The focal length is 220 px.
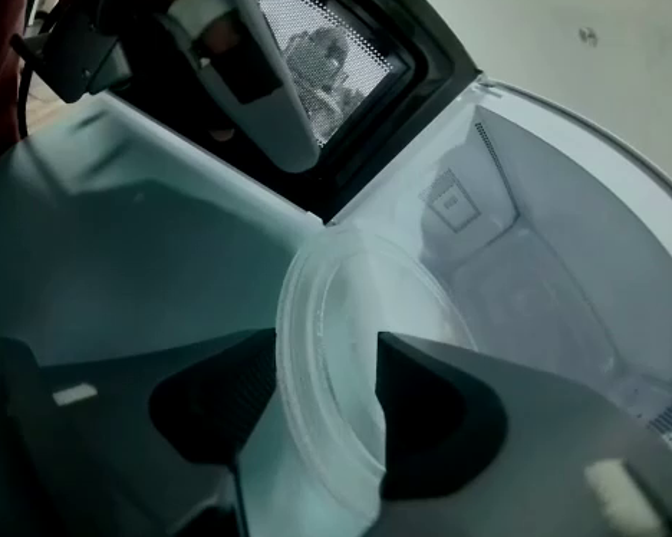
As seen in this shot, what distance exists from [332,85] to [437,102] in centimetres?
10.4

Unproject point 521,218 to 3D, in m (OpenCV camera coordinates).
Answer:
(0.322, -0.073, 0.307)

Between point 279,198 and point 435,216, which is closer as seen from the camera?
point 279,198

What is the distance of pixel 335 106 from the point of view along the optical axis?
0.179 meters

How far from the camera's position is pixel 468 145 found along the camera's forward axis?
7.87 inches

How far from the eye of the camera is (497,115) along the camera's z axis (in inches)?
5.48

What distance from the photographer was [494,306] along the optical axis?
34.2cm

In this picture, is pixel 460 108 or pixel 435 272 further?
pixel 435 272

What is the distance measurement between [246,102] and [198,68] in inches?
0.95

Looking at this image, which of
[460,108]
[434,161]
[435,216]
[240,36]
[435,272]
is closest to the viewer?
[240,36]

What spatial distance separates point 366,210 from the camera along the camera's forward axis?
0.819 feet

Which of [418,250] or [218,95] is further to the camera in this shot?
[418,250]

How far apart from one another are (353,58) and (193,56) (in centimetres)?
16.2

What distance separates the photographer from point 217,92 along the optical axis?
0.205 feet

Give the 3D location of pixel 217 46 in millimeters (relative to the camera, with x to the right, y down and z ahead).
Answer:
(-43, -78, 48)

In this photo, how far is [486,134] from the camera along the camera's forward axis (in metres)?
0.182

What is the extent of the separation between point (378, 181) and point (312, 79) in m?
0.125

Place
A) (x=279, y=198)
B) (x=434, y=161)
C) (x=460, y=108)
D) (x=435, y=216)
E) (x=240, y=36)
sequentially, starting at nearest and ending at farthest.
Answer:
(x=240, y=36) < (x=460, y=108) < (x=434, y=161) < (x=279, y=198) < (x=435, y=216)

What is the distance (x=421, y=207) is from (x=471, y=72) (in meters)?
0.184

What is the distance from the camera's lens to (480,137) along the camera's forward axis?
18.6 cm

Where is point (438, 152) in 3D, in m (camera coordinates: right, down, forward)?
(0.110, -0.118, 0.198)

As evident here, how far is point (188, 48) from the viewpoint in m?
0.046

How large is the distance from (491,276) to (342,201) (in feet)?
1.016
